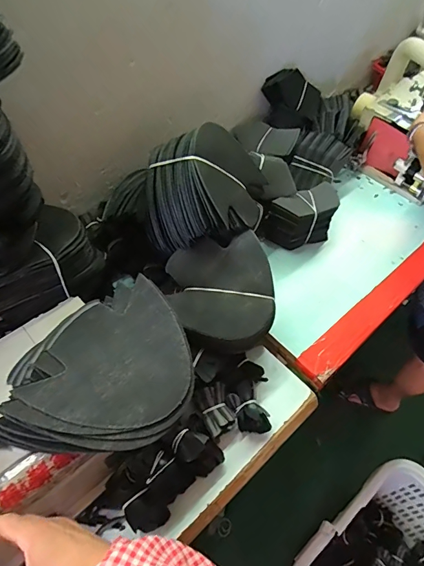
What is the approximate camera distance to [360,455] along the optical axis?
1.26 meters

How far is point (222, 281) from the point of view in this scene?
62.0cm

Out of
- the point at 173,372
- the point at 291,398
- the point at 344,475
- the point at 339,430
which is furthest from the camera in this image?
the point at 339,430

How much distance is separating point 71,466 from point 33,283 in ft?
0.81

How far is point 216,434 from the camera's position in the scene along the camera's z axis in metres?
0.58

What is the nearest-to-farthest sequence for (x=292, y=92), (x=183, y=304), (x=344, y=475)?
(x=183, y=304) < (x=292, y=92) < (x=344, y=475)

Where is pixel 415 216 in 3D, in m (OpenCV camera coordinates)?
(0.479, -0.156, 0.890)

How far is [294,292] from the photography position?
0.76m

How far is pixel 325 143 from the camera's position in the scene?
86.0 centimetres

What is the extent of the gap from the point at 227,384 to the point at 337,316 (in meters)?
0.26

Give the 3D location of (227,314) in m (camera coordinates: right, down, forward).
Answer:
(0.024, 0.048, 0.584)

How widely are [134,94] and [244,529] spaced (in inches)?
49.39

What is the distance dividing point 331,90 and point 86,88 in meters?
0.78

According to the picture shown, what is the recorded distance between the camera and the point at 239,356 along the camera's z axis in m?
0.65

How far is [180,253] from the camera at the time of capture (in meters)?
0.62

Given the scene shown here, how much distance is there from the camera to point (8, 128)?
1.254 feet

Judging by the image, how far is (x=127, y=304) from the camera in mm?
491

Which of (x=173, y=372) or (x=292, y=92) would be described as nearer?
(x=173, y=372)

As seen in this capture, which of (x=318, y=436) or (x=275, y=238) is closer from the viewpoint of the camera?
(x=275, y=238)

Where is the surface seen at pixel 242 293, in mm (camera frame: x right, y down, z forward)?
(47, 17, 593)

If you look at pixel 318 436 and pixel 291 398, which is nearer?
pixel 291 398

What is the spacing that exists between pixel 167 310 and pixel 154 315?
0.65 inches

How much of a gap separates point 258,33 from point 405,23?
647mm
